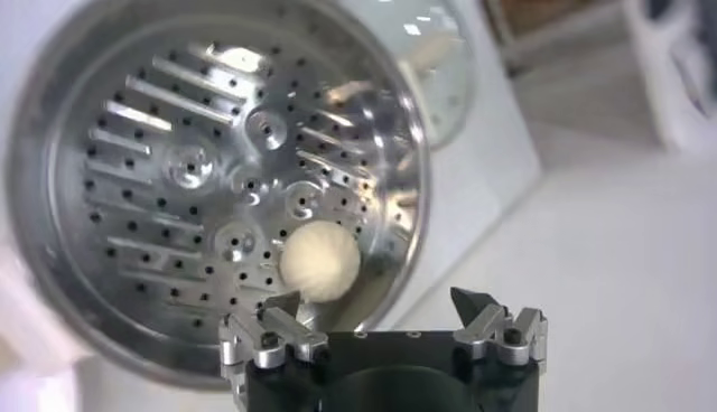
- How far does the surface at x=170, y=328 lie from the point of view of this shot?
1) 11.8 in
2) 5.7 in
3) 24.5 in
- 1) 11.8 in
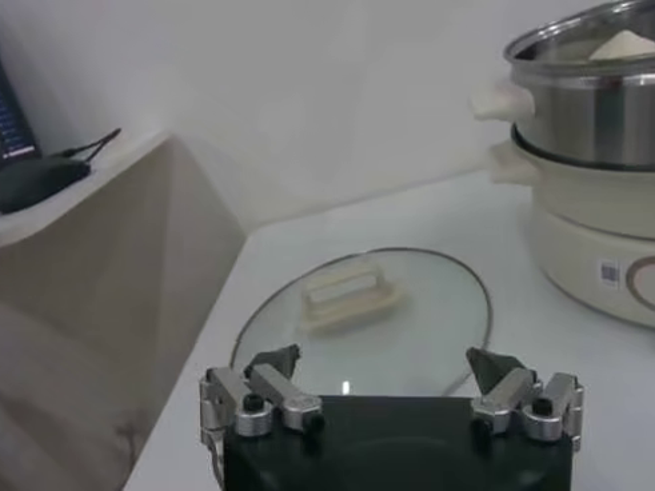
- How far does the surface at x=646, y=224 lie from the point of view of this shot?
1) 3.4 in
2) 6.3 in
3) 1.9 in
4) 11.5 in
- 4) 11.5 in
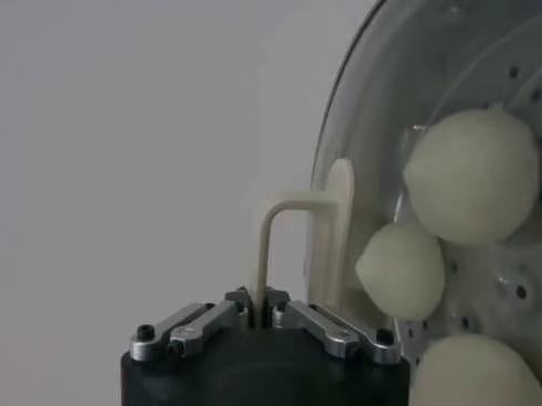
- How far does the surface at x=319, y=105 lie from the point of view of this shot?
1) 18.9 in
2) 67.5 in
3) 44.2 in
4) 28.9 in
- 1) 18.9 in
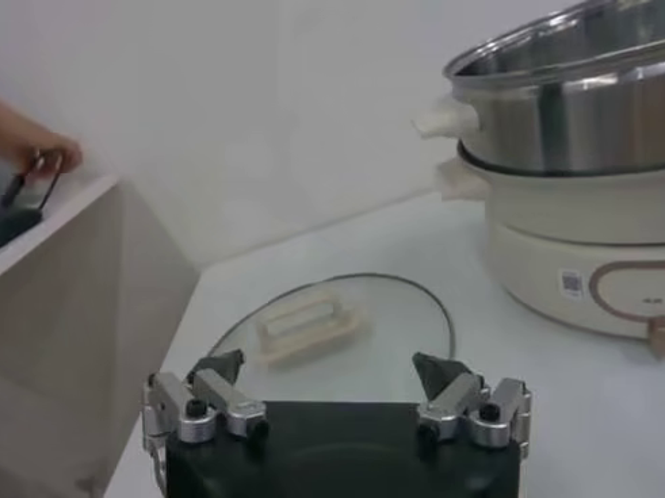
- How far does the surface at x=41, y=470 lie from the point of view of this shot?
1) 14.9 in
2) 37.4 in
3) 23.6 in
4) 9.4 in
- 2) 37.4 in
